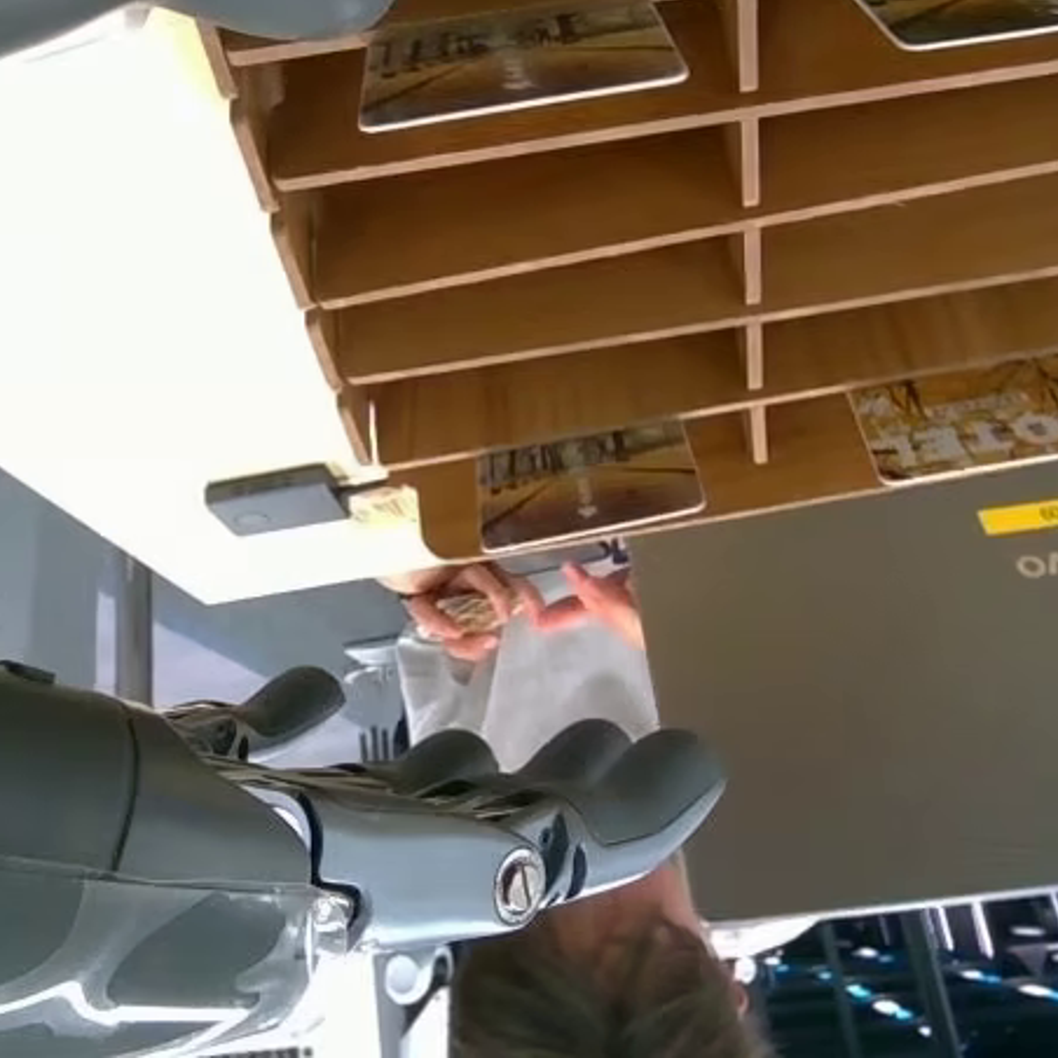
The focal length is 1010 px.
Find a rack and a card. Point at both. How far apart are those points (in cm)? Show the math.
Rack: at (684, 216), depth: about 21.2 cm
Card: at (546, 52), depth: about 16.7 cm
Offset in the image plane: about 3.6 cm
Depth offset = 21.2 - 16.7 = 4.5 cm
Straight-line distance = sqrt(offset in the image plane^2 + depth offset^2) = sqrt(3.6^2 + 4.5^2) = 5.8 cm
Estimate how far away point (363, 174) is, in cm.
20.1
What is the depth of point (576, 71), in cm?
16.0
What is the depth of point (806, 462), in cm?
25.8
